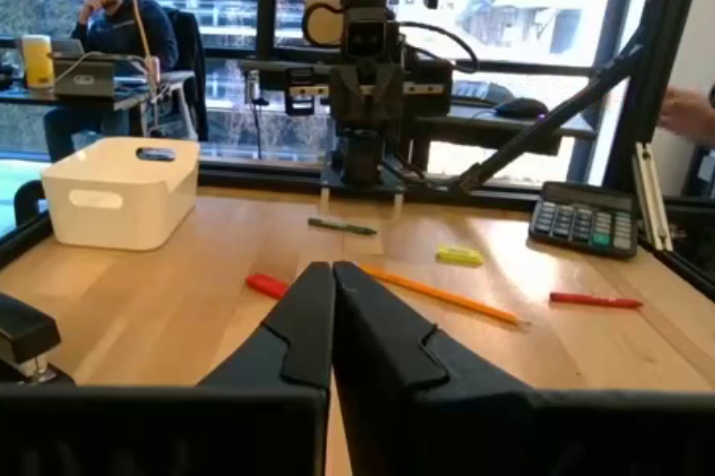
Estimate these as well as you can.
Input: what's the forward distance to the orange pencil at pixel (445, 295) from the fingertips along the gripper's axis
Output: 13.1 in.
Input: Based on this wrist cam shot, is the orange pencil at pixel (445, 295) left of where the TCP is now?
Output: No.
